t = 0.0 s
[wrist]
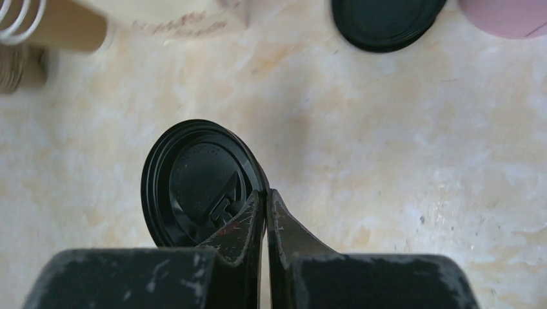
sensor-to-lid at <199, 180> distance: 17.5 centimeters
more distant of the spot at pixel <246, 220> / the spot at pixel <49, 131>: the spot at pixel <49, 131>
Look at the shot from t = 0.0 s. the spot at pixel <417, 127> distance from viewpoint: 25.7 centimeters
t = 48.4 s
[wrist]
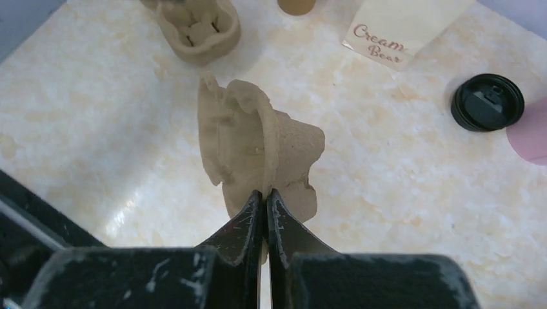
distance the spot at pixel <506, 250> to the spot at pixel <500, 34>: 38.0 centimeters
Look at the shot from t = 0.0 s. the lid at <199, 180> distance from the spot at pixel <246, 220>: 8.5 centimeters
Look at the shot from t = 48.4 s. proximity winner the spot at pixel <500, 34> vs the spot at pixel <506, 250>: the spot at pixel <506, 250>
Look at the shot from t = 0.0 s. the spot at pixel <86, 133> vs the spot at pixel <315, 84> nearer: the spot at pixel <315, 84>
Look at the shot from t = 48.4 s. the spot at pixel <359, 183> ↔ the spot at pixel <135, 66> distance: 40.4 centimeters
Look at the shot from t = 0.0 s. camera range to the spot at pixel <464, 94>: 24.5 centimeters
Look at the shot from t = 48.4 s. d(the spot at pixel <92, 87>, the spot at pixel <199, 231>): 28.2 centimeters
